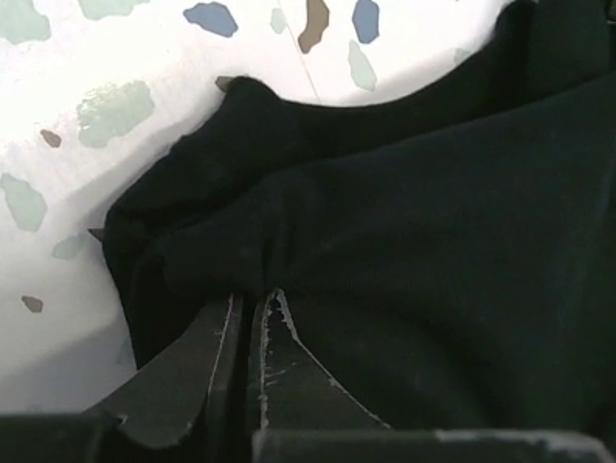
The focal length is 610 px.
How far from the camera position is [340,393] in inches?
3.33

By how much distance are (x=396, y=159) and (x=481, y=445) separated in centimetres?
15.5

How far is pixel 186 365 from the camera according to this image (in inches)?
3.68

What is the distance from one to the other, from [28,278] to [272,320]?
6.0 centimetres

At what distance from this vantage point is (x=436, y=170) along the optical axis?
191 millimetres

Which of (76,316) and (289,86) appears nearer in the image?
(76,316)

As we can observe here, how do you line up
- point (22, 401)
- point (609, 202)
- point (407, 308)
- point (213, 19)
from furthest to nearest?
point (609, 202) > point (407, 308) > point (213, 19) > point (22, 401)

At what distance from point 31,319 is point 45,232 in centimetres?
2.0

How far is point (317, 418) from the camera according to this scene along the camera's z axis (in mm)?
75

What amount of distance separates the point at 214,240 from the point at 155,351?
0.031m

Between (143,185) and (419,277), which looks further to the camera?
(419,277)

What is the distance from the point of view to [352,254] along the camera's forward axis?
175mm

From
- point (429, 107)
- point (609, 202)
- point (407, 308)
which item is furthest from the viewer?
point (609, 202)

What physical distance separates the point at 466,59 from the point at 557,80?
3.7 cm

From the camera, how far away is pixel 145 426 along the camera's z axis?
0.229 ft

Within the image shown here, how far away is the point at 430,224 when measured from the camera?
0.617ft

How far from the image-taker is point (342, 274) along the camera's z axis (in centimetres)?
17.4

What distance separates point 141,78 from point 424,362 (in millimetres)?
118

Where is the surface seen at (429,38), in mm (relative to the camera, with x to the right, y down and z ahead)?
(43, -68, 212)

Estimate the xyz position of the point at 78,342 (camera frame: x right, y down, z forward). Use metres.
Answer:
(-0.054, 0.026, 0.142)

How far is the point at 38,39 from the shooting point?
0.135 m

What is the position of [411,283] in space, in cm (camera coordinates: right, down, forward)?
(3.1, 1.6, 18.5)

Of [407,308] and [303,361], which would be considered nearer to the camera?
[303,361]
